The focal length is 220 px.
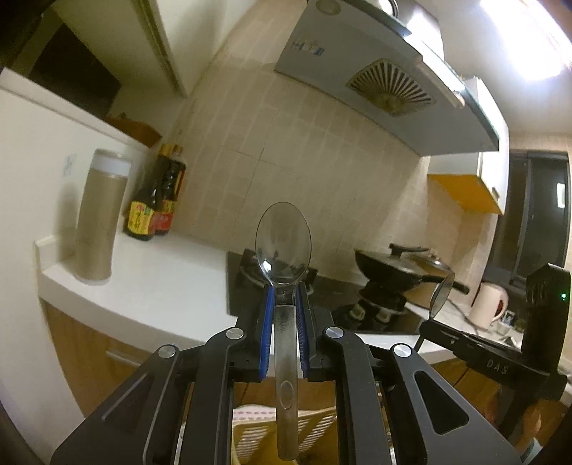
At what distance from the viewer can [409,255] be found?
3.259 feet

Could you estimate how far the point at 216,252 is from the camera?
692 mm

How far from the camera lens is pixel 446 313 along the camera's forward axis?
34.05 inches

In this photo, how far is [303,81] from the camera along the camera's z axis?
771 mm

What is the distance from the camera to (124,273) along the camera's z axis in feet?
1.06

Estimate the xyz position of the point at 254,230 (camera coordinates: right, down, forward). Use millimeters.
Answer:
(-126, -29, 852)

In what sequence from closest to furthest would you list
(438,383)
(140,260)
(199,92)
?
(438,383) < (140,260) < (199,92)

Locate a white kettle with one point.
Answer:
[488, 300]

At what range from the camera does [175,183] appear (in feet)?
2.07

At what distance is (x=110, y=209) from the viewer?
0.811ft

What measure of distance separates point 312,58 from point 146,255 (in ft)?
2.76

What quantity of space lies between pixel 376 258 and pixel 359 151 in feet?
1.68

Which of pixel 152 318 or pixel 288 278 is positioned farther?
pixel 152 318

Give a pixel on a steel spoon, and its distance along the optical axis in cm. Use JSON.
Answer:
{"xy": [284, 243], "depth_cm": 13.6}

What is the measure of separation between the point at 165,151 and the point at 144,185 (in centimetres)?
11.1

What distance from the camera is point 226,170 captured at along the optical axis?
78.0 centimetres

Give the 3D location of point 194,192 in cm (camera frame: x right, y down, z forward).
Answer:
(-34.4, -16.8, 76.2)

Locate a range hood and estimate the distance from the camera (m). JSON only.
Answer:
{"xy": [386, 82], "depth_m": 0.606}

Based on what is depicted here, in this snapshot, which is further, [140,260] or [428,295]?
[428,295]

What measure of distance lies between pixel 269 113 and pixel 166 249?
0.63 meters
